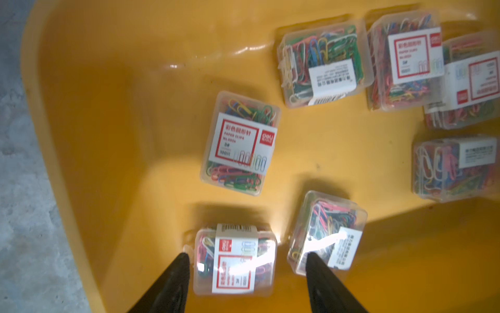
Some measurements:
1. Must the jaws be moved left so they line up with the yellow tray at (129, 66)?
yes
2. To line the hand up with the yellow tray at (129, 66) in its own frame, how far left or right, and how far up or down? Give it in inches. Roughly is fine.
It's 4 in to the left and 3 in up.
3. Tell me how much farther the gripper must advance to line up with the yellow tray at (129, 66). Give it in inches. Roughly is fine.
The yellow tray at (129, 66) is 3 in ahead.
